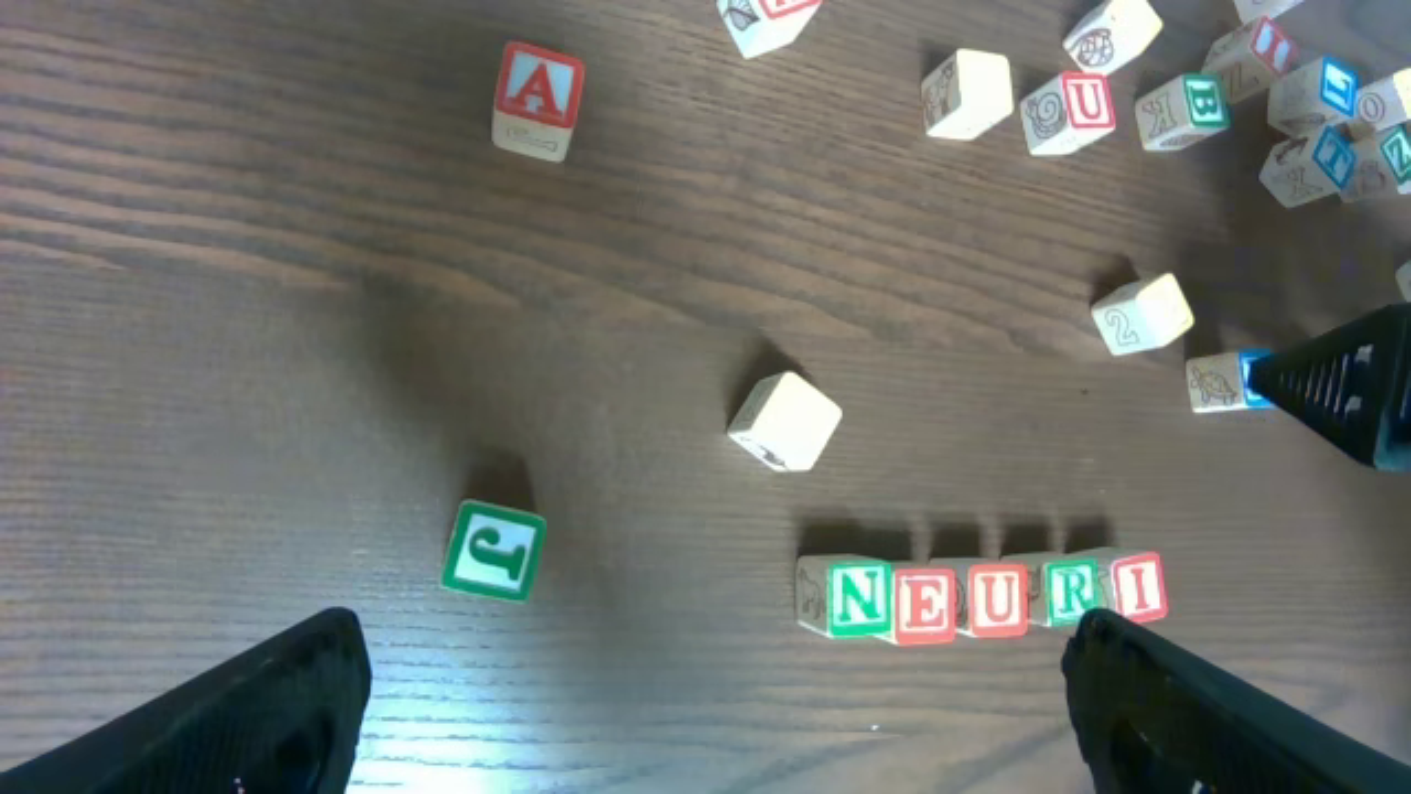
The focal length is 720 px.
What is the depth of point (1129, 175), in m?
0.402
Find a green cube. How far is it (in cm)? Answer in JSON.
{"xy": [497, 539], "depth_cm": 24.8}
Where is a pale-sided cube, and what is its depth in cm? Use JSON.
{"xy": [966, 89], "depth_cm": 33.4}
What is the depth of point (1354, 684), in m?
0.414
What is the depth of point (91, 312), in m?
0.244
